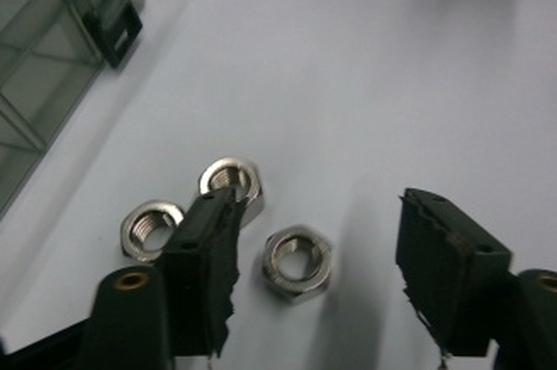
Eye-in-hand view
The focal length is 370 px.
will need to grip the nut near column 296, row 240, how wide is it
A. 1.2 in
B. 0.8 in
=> B
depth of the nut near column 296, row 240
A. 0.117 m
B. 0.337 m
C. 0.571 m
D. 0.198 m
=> A
